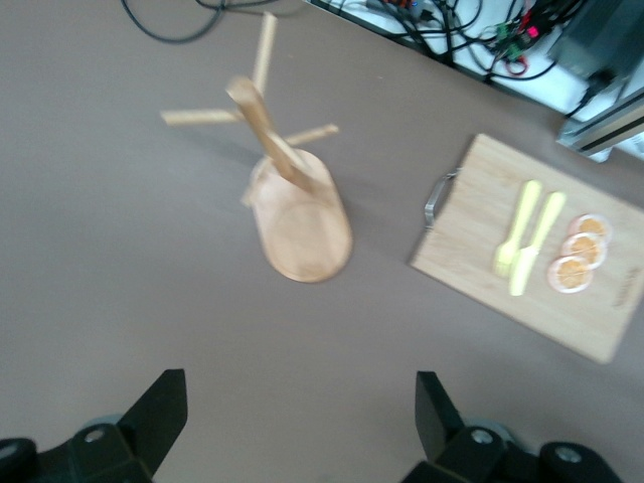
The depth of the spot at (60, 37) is 67.8 cm.
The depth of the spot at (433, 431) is 12.6 cm.
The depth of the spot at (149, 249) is 64.4 cm.
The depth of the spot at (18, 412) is 63.4 cm.
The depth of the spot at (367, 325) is 61.8 cm.
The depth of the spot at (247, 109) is 37.0 cm.
